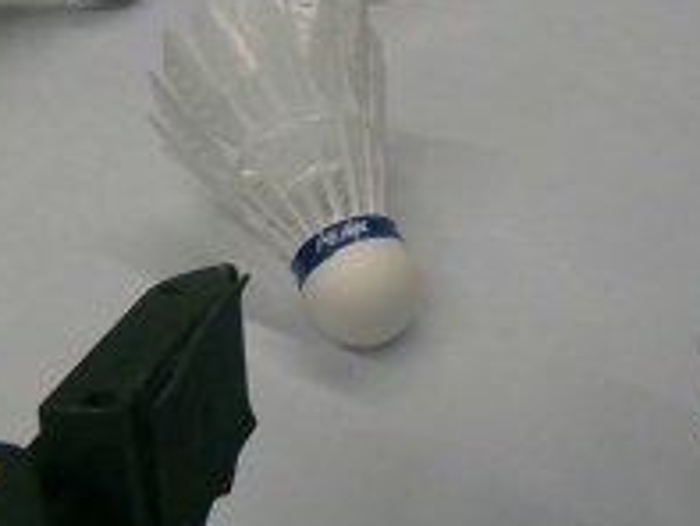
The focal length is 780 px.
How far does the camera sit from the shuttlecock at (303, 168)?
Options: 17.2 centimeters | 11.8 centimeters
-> 17.2 centimeters
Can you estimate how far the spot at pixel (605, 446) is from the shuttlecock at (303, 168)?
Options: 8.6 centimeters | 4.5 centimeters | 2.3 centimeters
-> 8.6 centimeters
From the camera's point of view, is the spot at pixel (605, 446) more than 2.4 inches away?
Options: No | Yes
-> Yes
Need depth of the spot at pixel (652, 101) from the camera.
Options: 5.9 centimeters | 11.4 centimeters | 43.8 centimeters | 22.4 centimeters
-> 22.4 centimeters
